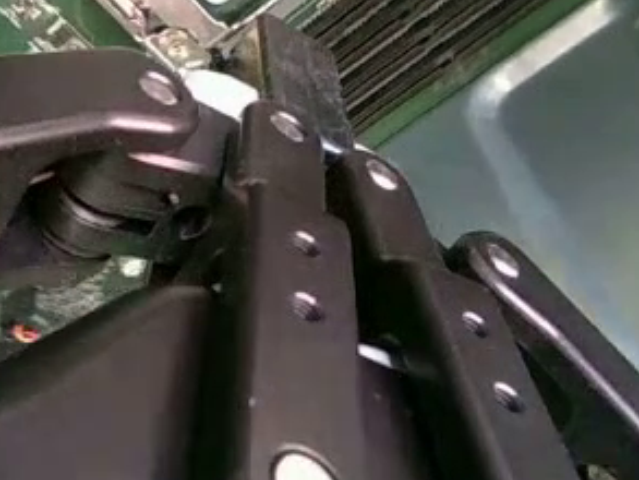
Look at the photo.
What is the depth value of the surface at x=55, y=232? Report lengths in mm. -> about 107mm
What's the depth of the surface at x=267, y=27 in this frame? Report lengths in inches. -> about 5.9in
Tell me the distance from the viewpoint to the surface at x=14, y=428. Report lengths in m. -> about 0.063m
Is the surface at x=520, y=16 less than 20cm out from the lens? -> no
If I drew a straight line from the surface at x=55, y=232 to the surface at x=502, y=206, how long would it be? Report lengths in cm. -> about 14.0cm
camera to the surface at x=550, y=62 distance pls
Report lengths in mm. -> about 248mm
